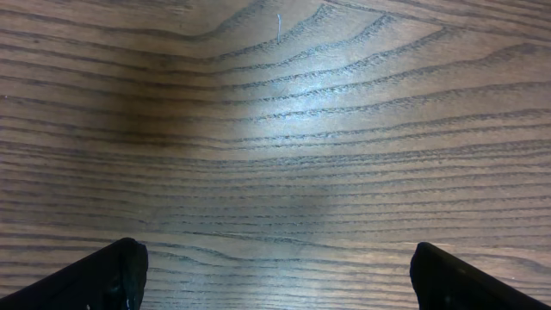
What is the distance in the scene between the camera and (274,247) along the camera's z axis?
0.15 m

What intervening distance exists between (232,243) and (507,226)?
6.61 inches

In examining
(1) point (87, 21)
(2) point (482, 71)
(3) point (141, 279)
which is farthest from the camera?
(2) point (482, 71)

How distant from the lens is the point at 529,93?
15.5 centimetres

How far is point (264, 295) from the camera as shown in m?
0.16

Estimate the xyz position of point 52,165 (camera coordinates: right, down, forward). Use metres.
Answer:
(-0.107, 0.005, 0.132)

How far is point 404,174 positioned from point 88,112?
16.4 cm

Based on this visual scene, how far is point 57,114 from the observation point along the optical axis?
0.13m

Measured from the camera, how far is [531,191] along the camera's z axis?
6.62 inches

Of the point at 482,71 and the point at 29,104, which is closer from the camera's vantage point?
the point at 29,104

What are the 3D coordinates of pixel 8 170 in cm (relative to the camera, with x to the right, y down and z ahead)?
(-12.6, 0.7, 13.0)

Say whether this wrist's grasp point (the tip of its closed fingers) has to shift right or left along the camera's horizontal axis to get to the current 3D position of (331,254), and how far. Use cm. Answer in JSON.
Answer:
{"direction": "right", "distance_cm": 3.2}

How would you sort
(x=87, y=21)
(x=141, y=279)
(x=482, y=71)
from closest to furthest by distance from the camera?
1. (x=141, y=279)
2. (x=87, y=21)
3. (x=482, y=71)

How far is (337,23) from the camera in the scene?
135 millimetres

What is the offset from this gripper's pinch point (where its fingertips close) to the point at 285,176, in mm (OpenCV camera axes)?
(5, -23, 52)

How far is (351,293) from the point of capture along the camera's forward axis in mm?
167

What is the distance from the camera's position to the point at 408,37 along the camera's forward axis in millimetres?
140

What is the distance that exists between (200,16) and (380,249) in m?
0.16

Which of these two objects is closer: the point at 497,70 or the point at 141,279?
the point at 141,279

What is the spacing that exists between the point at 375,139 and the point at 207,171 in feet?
0.29

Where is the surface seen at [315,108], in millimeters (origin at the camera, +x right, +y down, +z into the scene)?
(19, -24, 142)

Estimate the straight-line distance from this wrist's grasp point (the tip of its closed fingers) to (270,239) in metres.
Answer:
0.06

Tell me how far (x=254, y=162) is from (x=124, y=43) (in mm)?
81

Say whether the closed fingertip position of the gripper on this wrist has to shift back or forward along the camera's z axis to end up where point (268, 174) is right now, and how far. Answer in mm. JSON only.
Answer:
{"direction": "forward", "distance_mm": 50}

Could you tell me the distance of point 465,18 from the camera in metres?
0.14

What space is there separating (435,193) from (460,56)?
7.6 centimetres

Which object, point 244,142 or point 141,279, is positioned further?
point 244,142
